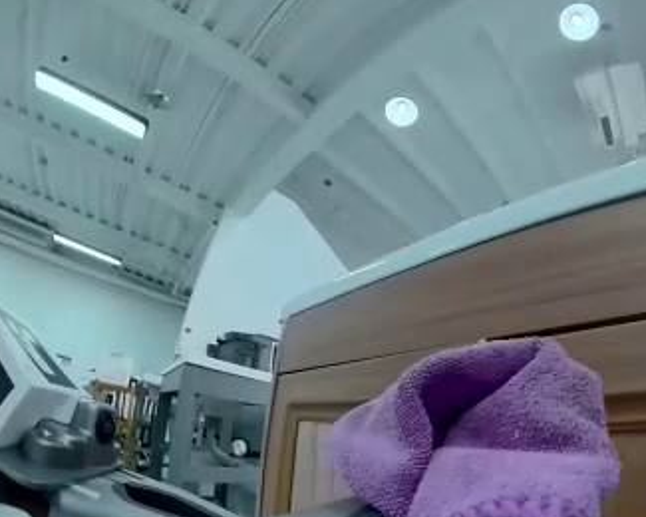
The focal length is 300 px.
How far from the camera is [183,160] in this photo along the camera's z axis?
3.39m

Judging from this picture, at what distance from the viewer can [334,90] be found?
7.278 ft

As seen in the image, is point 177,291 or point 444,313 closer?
point 444,313

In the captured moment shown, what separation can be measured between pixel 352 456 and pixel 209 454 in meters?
1.36

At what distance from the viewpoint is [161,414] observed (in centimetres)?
133.8

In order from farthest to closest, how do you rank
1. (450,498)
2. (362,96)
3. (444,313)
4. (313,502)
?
1. (362,96)
2. (313,502)
3. (444,313)
4. (450,498)

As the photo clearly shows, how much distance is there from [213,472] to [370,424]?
3.421 ft

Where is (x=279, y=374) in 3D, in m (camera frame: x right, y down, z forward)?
(-0.058, 0.136, 0.359)

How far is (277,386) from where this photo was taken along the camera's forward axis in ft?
1.15

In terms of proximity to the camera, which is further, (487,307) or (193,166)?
(193,166)

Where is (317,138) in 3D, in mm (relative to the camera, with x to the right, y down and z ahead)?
(-78, -970, 2558)

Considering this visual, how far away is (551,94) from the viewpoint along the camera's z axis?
11.181 feet

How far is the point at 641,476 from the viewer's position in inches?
2.14

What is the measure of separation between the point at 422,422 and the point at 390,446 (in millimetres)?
13

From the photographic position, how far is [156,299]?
5.33 metres

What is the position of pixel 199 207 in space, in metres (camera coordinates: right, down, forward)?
(-1.485, -0.633, 3.880)

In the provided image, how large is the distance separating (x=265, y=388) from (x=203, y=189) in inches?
128.83

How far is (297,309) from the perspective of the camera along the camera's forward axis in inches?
14.93

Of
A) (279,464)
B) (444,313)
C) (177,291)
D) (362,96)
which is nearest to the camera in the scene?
(444,313)

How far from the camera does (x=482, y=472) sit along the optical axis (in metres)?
0.05

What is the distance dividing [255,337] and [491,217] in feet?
8.97

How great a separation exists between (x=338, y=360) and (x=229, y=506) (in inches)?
59.77

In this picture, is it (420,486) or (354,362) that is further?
(354,362)
